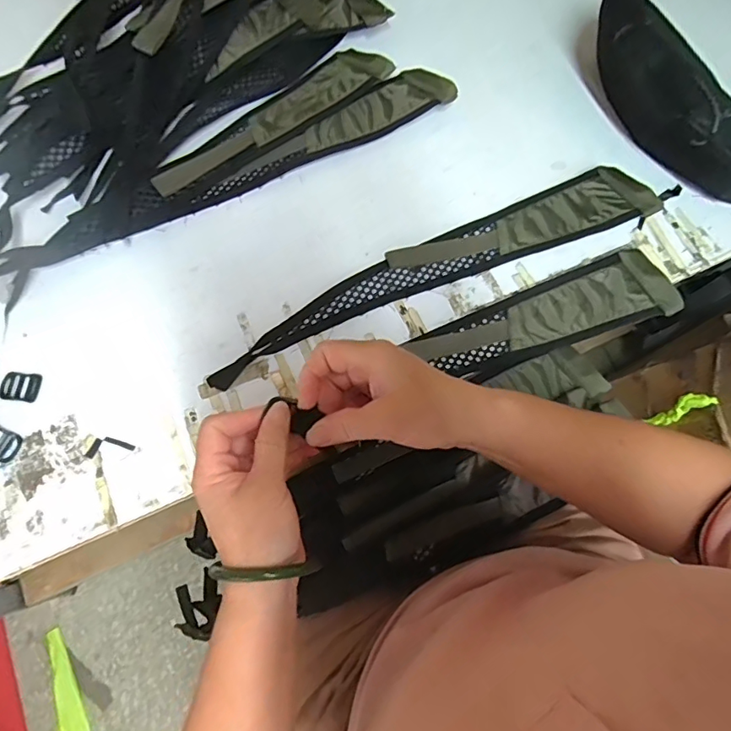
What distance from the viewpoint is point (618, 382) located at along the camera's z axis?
3.249 feet

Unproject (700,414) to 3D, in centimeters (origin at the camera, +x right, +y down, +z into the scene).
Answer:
(52.6, 7.7, 78.2)

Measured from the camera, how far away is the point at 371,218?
526mm

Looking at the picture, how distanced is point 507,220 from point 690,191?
0.712ft

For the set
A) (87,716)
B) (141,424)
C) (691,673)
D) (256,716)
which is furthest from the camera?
(87,716)

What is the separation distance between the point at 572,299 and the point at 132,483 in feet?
1.502

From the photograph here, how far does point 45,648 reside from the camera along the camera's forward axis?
3.443ft

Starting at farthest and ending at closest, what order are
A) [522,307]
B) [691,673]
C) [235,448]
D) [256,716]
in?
[522,307]
[235,448]
[256,716]
[691,673]

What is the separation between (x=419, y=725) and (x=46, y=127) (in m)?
0.622

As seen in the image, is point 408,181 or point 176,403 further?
point 408,181

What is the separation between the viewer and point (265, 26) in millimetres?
545

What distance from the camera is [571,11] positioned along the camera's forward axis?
0.604 metres

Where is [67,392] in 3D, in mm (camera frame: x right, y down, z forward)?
(-277, 25, 465)

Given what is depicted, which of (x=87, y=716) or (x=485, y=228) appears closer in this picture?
(x=485, y=228)

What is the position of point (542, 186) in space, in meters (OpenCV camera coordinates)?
(0.196, -0.199, 0.543)

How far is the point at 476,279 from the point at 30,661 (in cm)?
118.0

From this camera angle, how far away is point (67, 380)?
467 mm

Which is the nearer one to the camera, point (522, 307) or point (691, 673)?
point (691, 673)

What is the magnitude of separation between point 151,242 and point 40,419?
0.647 ft

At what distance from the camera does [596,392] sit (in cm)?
53.2

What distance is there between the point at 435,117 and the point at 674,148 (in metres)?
0.261

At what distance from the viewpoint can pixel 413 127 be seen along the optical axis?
0.551 meters

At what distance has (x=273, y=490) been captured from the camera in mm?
327
